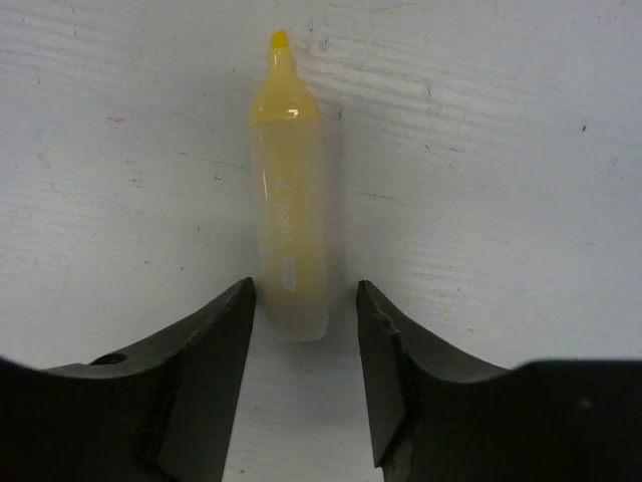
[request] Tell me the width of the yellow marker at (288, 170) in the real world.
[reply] 2.4 cm or so.
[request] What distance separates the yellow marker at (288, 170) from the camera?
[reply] 12.8 cm, roughly.
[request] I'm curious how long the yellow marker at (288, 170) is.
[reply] Best guess, 10.5 cm.
